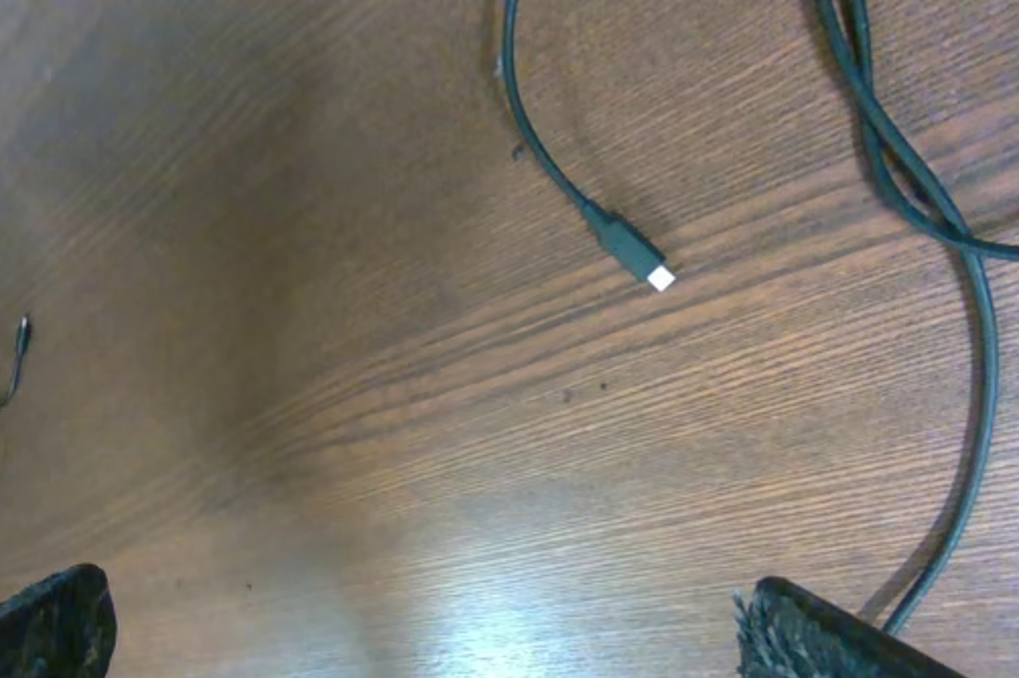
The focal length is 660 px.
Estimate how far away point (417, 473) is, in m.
0.31
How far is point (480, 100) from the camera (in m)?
0.26
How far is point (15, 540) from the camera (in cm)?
54.0
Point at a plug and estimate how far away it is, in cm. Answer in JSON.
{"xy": [628, 244], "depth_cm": 23.4}
